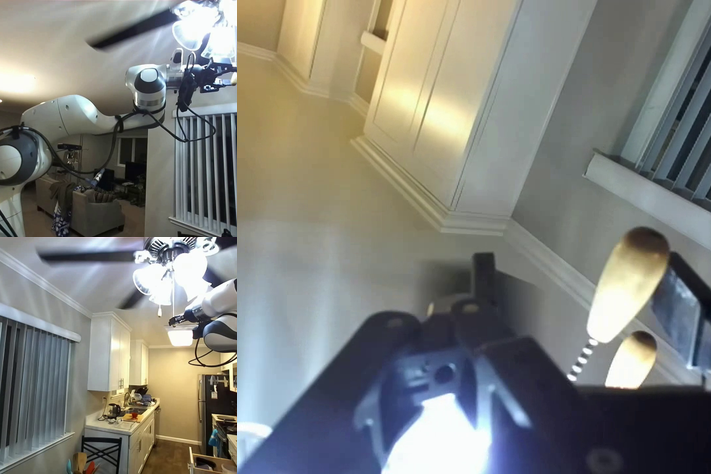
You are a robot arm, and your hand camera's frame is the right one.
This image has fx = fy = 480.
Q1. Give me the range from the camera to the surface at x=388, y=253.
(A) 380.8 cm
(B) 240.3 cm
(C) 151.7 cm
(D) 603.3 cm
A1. (C)

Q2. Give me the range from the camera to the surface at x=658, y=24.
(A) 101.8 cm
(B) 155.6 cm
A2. (B)

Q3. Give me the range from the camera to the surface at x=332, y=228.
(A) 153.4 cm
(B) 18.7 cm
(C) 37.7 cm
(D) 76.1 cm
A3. (A)

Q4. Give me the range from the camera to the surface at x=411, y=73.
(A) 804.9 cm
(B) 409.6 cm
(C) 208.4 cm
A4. (C)

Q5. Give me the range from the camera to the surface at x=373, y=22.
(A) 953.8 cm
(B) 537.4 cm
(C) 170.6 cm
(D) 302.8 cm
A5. (D)

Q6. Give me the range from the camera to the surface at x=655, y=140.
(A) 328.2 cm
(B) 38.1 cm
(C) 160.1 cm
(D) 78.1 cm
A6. (C)

